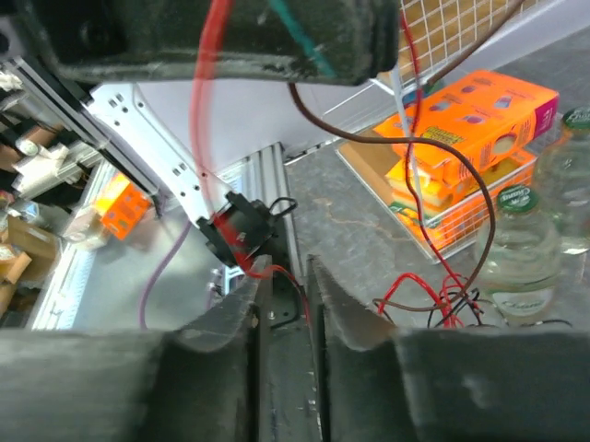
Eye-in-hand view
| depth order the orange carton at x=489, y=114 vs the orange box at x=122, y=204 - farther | the orange box |
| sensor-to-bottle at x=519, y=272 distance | 29.2cm |
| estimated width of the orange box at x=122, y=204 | 9.8cm |
